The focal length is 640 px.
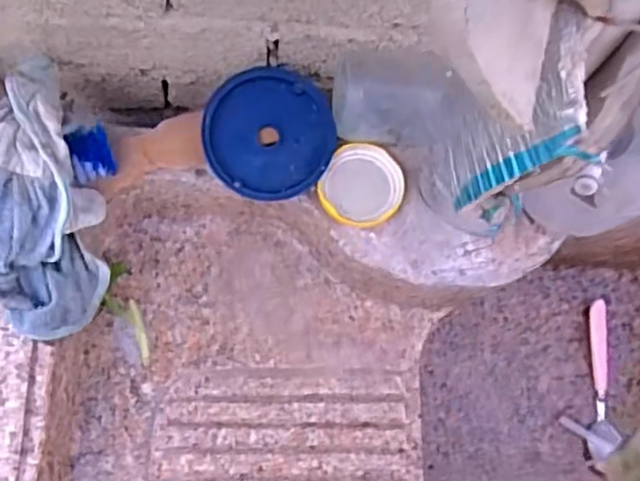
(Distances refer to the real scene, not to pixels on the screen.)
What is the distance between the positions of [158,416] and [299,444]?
108 mm

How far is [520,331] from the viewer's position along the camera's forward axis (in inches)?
25.04

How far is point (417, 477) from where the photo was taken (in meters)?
0.481

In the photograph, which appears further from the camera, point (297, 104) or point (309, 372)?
point (309, 372)

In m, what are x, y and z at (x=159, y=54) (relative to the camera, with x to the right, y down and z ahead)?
(-0.114, -0.133, 0.451)

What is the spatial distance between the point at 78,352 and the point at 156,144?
16.7 centimetres

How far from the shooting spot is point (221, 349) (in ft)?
1.617

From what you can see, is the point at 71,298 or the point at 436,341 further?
the point at 436,341

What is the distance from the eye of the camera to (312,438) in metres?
0.481

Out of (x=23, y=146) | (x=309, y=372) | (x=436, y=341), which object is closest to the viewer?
(x=23, y=146)

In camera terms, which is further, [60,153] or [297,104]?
[297,104]

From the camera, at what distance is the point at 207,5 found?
1.314ft

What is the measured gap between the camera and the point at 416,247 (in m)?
0.446

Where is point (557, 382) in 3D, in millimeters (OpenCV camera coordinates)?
(226, 137, 630)

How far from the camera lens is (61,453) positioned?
42.1 centimetres

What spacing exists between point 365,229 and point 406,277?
0.043 meters

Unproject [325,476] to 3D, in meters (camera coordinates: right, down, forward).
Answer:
(0.004, 0.175, 0.472)

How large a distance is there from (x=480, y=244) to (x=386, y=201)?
0.071 m

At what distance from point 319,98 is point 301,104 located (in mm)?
13

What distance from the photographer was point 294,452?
1.561 feet

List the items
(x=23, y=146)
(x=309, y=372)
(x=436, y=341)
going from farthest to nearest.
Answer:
1. (x=436, y=341)
2. (x=309, y=372)
3. (x=23, y=146)

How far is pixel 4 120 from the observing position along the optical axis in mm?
401

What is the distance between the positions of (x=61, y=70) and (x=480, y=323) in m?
0.438
